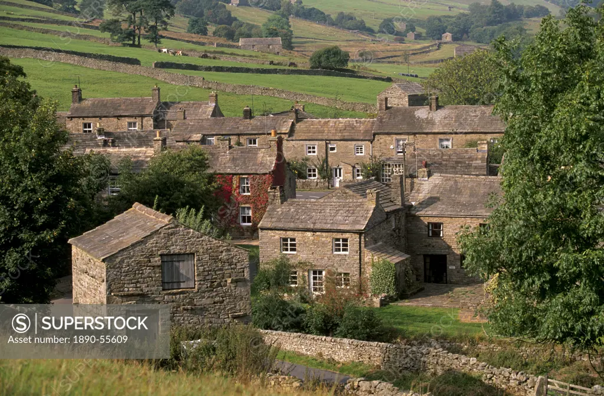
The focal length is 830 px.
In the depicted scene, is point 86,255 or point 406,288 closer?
point 86,255

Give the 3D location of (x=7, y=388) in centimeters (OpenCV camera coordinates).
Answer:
(-468, 303, 1312)

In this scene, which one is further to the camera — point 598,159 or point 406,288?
point 406,288

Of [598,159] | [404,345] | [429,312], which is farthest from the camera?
[429,312]

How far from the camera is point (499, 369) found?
25.3 metres

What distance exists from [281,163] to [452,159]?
11.1 meters

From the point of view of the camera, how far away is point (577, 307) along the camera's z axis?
22.1 m

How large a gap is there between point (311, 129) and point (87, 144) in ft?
63.1

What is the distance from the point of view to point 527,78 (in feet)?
79.1

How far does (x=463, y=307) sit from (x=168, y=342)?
63.4 ft

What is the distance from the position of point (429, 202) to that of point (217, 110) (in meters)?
37.2

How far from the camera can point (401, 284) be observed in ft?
130

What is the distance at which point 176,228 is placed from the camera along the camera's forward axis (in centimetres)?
2527

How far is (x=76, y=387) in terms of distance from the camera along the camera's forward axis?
546 inches

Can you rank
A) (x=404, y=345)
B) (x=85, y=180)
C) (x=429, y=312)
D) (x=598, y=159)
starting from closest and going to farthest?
(x=598, y=159)
(x=404, y=345)
(x=429, y=312)
(x=85, y=180)

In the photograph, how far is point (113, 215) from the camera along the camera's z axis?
140 ft

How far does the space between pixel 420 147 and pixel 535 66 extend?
1825 inches

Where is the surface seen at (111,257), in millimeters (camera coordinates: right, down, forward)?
(-5647, 1763, 24438)

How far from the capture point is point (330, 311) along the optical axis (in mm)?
32688

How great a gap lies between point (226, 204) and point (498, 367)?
29260 mm

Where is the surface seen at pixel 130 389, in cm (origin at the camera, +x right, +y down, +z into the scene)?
(-291, 326, 1403)

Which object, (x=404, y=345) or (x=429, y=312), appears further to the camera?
(x=429, y=312)

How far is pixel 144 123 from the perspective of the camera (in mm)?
76875
